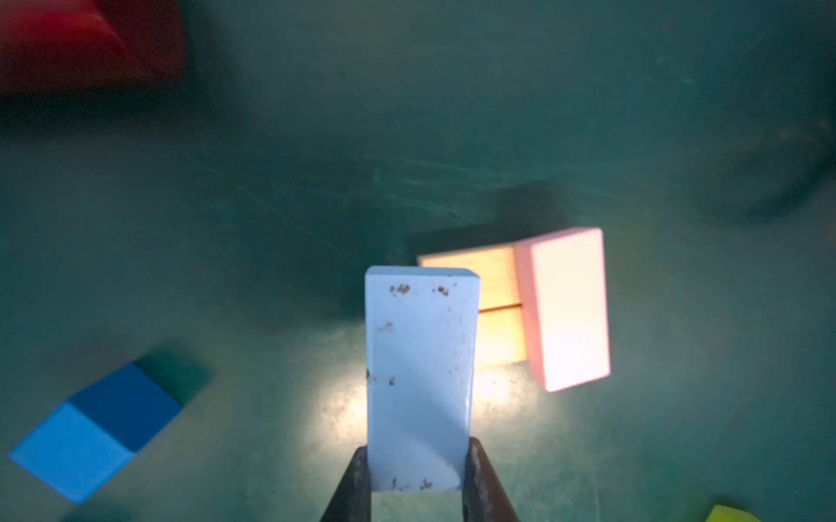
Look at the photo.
Turned a quarter turn counterclockwise, would the pink block @ 561,258 sit above the light-blue block @ 422,303 in the picture?
Answer: Yes.
If this shot were displayed unmirrored, unlike a selfie preview, is the pink block @ 561,258 on the left or right of the light-blue block @ 422,303?
Answer: Right.
